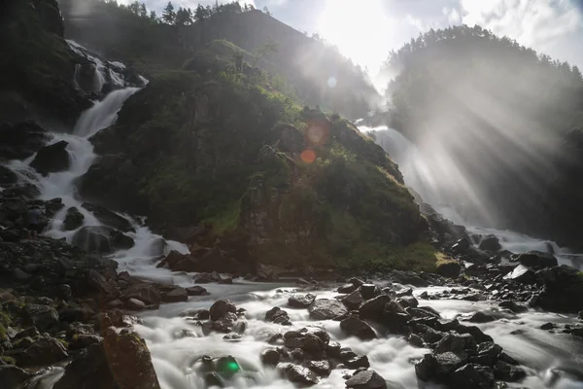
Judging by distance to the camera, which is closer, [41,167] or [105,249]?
[105,249]

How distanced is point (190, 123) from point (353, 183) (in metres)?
23.8

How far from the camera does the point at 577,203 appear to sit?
189ft

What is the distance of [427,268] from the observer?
117ft

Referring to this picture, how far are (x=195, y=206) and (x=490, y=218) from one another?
53012 millimetres

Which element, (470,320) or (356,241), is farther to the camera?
(356,241)

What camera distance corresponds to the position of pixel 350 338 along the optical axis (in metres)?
15.8

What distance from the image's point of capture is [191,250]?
1277 inches

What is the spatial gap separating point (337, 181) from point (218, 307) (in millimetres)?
26879

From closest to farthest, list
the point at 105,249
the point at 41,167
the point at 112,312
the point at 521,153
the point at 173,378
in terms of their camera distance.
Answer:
1. the point at 173,378
2. the point at 112,312
3. the point at 105,249
4. the point at 41,167
5. the point at 521,153

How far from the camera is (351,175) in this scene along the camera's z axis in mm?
44031

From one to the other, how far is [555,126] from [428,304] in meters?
69.0

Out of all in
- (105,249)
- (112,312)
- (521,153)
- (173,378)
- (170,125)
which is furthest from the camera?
(521,153)

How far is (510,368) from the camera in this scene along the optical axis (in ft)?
42.4

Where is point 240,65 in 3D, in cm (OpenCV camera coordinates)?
(-869, -2194, 6512)

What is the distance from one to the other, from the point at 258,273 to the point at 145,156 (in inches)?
1213

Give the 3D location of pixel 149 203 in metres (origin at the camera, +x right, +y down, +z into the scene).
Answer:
(-16.91, 1.10, 45.41)

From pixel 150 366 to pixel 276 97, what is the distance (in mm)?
49052

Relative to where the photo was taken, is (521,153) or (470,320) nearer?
(470,320)

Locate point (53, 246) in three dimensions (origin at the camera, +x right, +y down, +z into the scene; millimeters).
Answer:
(-16064, 3515, 25844)

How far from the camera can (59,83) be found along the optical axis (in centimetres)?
6306

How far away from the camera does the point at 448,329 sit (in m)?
16.5

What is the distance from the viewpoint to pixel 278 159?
39.2 metres
